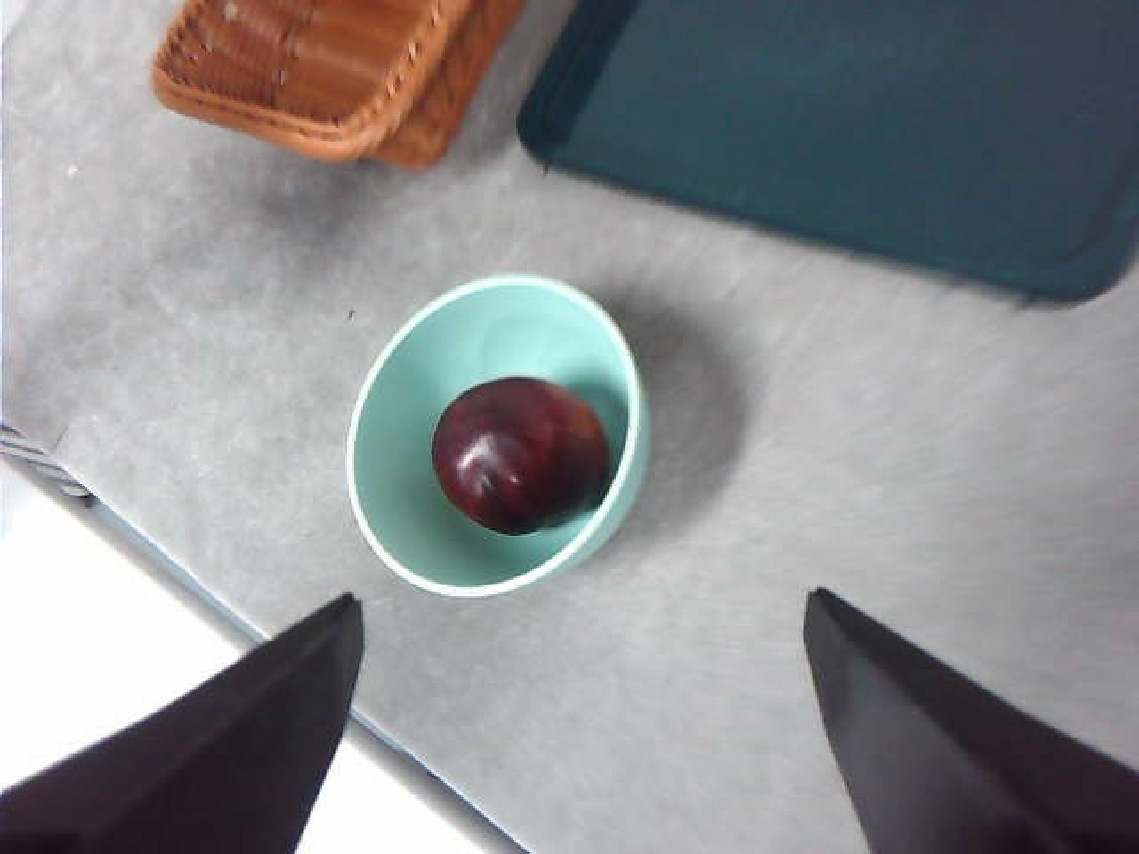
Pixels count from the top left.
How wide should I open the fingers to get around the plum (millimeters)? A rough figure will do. 64
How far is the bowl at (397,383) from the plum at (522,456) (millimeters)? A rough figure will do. 72
